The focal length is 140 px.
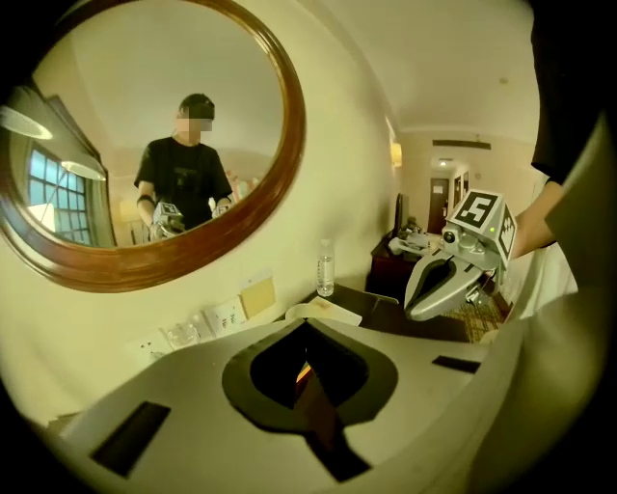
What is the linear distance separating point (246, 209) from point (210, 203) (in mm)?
75

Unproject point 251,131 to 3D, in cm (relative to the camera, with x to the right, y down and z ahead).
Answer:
(-12.5, -26.6, 28.2)

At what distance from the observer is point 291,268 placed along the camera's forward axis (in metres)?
0.465

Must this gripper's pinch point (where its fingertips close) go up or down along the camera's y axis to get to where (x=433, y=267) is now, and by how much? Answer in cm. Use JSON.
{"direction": "up", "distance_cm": 2.0}

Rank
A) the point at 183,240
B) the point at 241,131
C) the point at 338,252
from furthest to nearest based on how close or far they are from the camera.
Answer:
the point at 338,252
the point at 241,131
the point at 183,240

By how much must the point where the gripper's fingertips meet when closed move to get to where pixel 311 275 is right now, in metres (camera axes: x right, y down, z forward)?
(0.020, 0.067, 0.445)

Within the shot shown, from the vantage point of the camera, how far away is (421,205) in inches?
125.93

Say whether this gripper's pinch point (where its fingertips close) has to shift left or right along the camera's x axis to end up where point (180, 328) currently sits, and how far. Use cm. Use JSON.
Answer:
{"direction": "left", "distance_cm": 22.9}

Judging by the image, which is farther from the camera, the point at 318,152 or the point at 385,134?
the point at 385,134

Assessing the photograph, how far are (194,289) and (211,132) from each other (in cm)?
32.3

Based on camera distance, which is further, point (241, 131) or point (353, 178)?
point (353, 178)

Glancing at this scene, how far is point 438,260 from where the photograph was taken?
165mm

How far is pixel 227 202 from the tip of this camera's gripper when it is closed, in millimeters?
273

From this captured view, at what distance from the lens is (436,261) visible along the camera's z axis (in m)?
0.166

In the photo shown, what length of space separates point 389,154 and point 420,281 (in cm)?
217.7

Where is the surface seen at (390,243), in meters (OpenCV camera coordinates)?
(0.712, -0.007, 1.102)

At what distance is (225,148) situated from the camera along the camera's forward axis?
0.816 ft

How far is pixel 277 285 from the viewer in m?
0.428

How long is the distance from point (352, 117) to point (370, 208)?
0.644m

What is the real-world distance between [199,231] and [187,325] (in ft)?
0.588

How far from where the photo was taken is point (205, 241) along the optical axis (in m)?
0.243

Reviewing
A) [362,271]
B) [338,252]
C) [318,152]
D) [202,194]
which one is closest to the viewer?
[202,194]

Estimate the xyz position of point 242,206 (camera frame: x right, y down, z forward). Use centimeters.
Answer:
(-13.2, -8.0, 29.3)

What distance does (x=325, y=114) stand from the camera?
484mm

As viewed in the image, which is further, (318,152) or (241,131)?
(318,152)

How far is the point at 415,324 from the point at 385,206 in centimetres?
142.3

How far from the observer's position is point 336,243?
2.229ft
